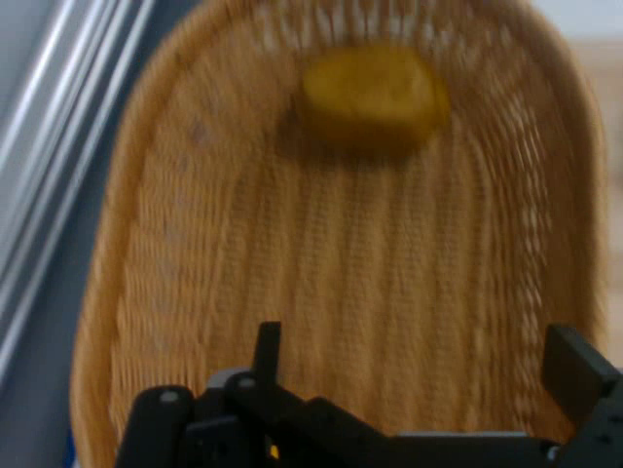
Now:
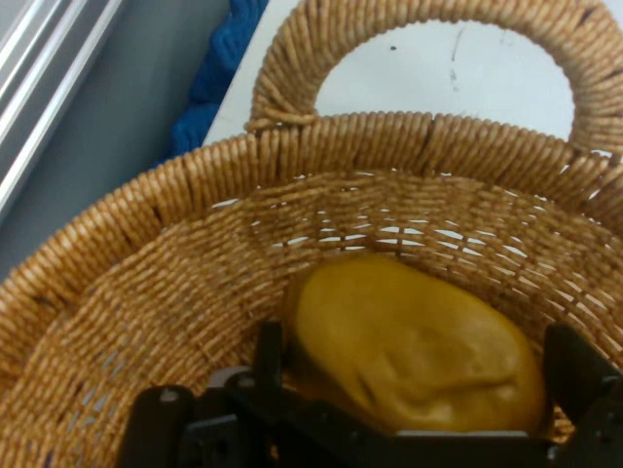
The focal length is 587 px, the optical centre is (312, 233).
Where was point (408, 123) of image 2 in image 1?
out of view
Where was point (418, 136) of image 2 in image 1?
out of view
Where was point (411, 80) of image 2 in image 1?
out of view
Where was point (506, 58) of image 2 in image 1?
out of view
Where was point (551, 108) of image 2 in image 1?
out of view
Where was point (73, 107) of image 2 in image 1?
out of view
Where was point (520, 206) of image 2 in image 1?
out of view
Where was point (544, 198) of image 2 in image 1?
out of view
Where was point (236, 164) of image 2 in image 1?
out of view
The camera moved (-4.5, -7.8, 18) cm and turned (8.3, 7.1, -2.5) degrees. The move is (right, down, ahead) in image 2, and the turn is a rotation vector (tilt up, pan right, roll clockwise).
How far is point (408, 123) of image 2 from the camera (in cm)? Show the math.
In image 1: out of view, so can't triangulate
Estimated depth: about 17.7 cm
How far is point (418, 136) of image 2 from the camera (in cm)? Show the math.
In image 1: out of view, so can't triangulate
Estimated depth: about 17.8 cm
